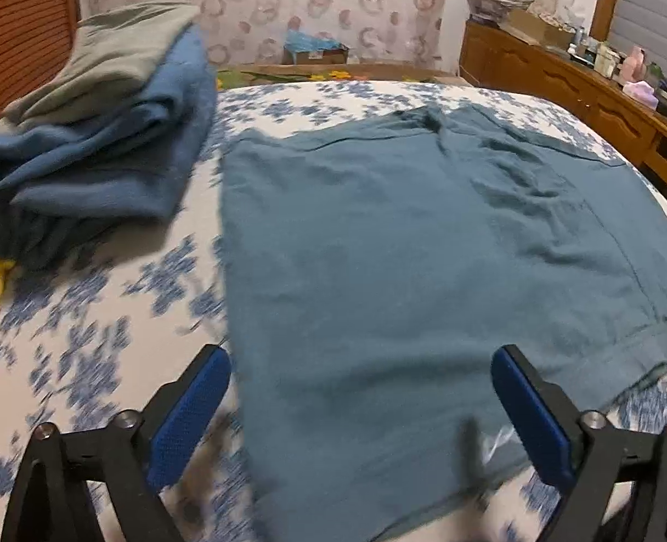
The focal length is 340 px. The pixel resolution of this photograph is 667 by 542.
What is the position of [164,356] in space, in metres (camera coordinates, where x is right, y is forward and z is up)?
(-0.080, 0.142, -0.040)

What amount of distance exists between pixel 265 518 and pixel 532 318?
0.15 metres

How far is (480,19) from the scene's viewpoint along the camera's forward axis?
1.57 meters

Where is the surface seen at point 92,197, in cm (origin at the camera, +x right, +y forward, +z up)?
(-13.7, 15.3, 4.0)

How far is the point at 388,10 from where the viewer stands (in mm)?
1565

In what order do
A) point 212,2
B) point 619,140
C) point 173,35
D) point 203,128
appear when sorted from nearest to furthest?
1. point 173,35
2. point 203,128
3. point 619,140
4. point 212,2

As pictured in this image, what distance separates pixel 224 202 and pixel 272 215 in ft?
0.12

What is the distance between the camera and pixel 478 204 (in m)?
0.21

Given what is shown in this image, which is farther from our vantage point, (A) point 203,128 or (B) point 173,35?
(A) point 203,128

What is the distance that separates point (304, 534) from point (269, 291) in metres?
0.11

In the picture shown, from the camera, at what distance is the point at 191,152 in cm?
22.0

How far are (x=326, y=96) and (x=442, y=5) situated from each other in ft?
6.60

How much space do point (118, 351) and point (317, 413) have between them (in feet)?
0.34

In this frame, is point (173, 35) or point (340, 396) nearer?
point (340, 396)

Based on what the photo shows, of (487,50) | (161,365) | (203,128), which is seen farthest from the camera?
(487,50)

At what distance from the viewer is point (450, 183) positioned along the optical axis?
223 millimetres

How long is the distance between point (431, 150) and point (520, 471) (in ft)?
0.77

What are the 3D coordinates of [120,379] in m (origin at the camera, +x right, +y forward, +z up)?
(-0.101, 0.132, -0.052)

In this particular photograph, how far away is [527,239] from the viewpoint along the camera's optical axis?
0.19 meters

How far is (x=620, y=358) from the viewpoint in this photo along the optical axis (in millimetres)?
135

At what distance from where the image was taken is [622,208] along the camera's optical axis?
227 millimetres

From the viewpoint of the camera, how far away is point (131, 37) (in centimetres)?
16.5

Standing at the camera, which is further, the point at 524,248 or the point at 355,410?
the point at 524,248
